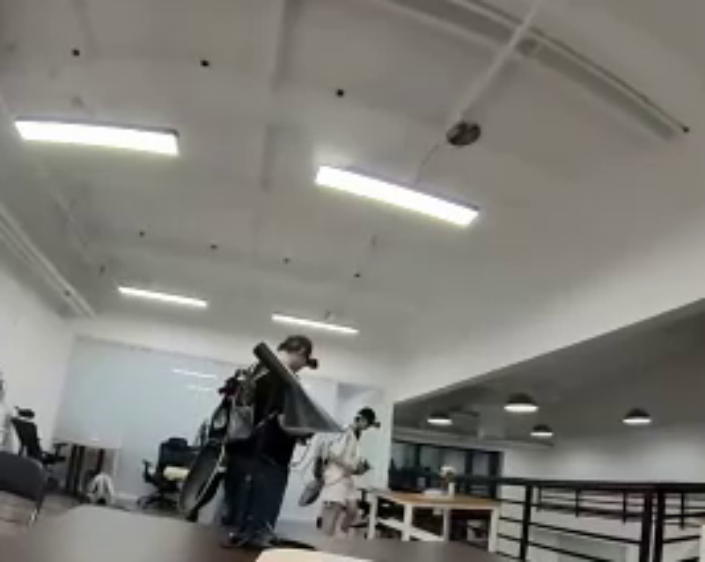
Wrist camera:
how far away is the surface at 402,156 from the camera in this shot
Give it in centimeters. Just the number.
367.2

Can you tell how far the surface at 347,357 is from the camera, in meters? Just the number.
6.391

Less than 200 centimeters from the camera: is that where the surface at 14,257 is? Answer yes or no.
No.

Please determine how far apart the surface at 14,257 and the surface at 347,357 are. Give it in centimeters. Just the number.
495.9

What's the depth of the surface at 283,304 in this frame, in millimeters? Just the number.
6311

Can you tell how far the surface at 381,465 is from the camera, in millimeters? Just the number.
5618

